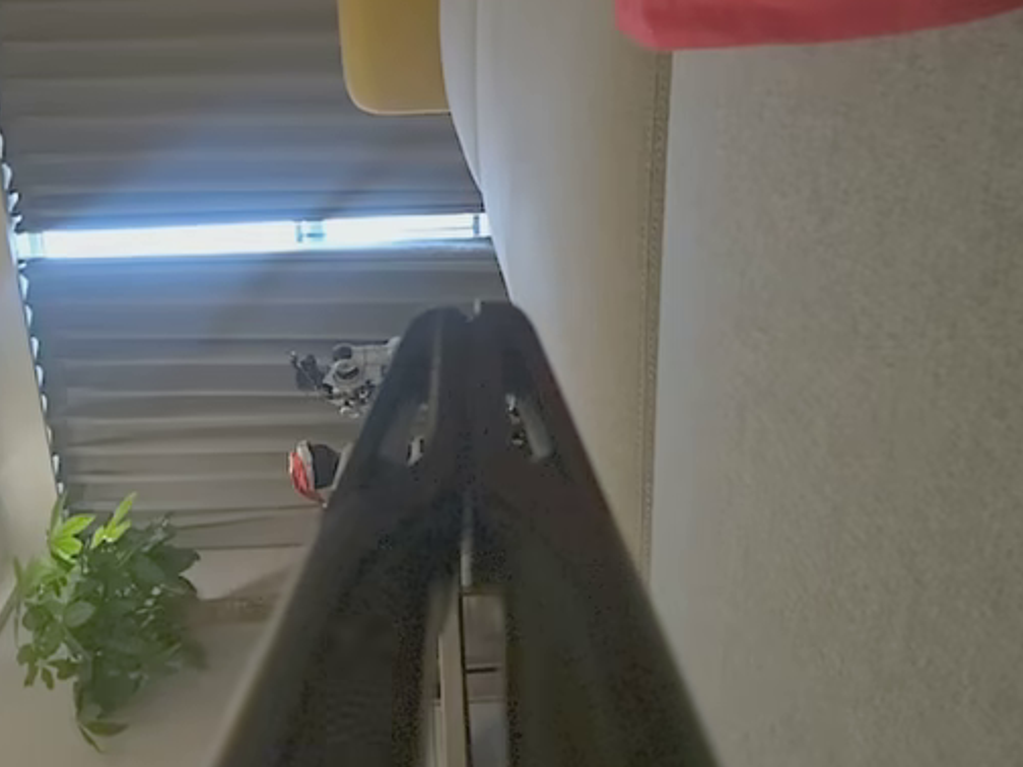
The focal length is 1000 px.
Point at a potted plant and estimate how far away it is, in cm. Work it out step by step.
Location: (100, 589)
Edge pixels: (47, 541), (162, 675)
Apparent size = sqrt((162 - 47)^2 + (675 - 541)^2) = 177 px
Actual size ≈ 64.6 cm
Distance from the camera = focal length * actual size / apparent size = 1000 * 64.6 / 177 = 365.0 cm
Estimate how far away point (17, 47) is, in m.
3.854
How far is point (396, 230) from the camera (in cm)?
417.2
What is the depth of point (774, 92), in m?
0.291
